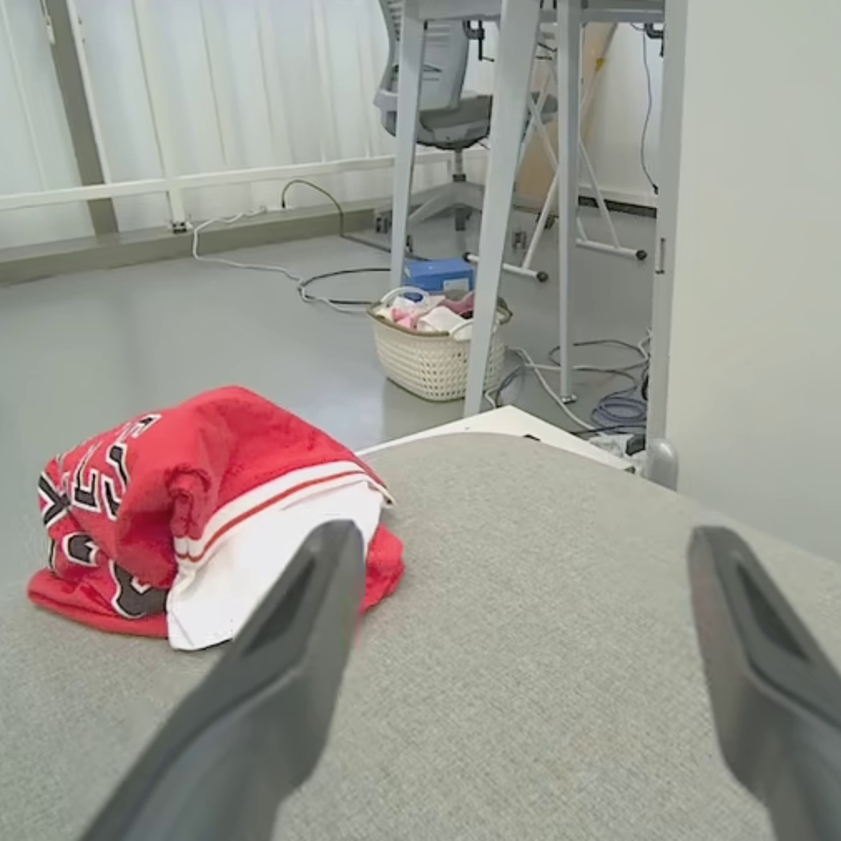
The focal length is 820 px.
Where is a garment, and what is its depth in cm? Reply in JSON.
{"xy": [191, 494], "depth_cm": 36.9}
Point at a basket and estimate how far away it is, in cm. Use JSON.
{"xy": [421, 356], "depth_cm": 156.4}
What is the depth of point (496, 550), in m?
0.468
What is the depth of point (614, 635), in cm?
39.1
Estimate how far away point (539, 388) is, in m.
1.673
